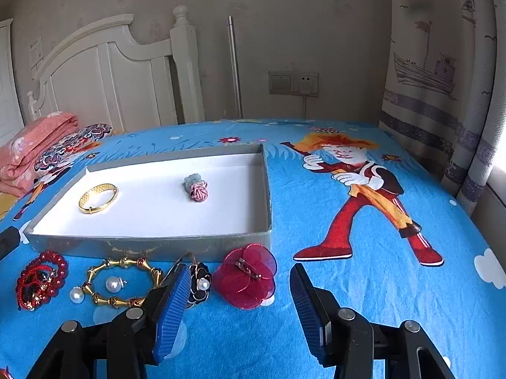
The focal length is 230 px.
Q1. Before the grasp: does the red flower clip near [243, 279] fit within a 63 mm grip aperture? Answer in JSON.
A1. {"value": true}

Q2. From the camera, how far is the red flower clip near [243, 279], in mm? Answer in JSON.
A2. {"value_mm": 148}

